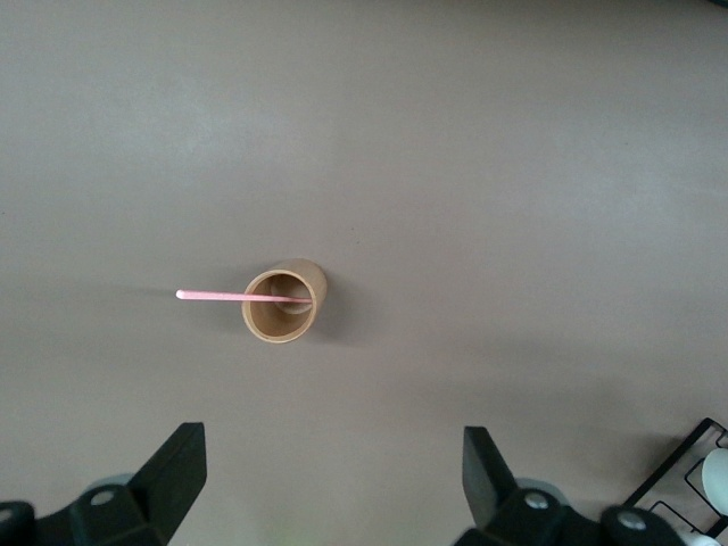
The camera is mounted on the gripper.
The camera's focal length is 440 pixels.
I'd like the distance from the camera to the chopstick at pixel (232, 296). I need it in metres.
approximately 0.446m
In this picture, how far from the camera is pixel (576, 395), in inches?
approximately 24.5in
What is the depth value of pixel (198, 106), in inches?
approximately 22.3in
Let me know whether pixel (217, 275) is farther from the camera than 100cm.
nope
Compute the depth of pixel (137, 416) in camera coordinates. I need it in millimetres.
approximately 629mm
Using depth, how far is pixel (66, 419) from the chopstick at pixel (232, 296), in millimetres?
approximately 396mm
